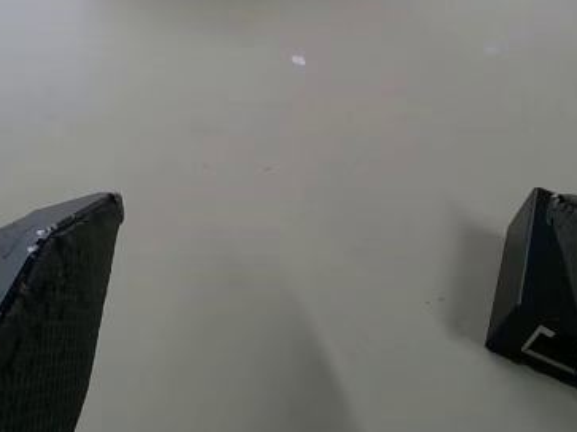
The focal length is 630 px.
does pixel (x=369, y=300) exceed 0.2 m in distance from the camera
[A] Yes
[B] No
B
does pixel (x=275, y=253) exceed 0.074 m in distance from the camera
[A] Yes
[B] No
A
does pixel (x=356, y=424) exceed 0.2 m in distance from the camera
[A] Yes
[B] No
B
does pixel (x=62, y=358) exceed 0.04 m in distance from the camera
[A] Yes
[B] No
A
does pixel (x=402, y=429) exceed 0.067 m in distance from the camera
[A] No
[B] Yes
B
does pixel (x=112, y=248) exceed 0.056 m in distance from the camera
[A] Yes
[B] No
A
